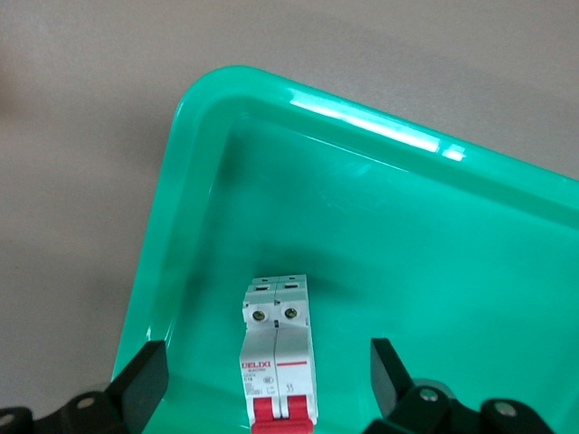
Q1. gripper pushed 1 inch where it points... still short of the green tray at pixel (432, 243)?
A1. Yes

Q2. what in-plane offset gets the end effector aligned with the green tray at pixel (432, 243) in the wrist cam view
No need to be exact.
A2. In the wrist camera view, aligning the jaws with the green tray at pixel (432, 243) takes a move of 4 inches right and 1 inch up.

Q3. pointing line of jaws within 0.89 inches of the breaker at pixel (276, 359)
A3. Yes

